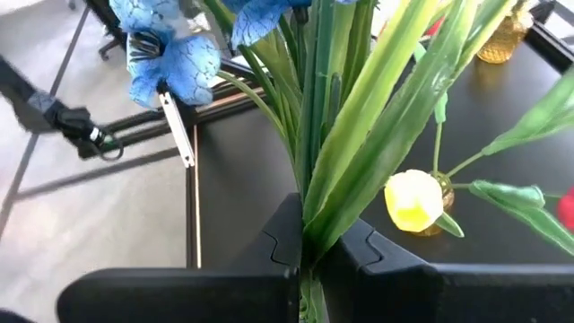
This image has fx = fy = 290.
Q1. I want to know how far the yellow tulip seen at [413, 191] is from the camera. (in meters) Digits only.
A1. 0.167

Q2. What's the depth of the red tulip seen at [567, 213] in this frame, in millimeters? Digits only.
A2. 157

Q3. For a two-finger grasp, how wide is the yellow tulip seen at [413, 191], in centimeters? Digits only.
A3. 3.3

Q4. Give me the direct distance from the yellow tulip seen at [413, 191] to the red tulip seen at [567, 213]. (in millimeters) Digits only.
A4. 81

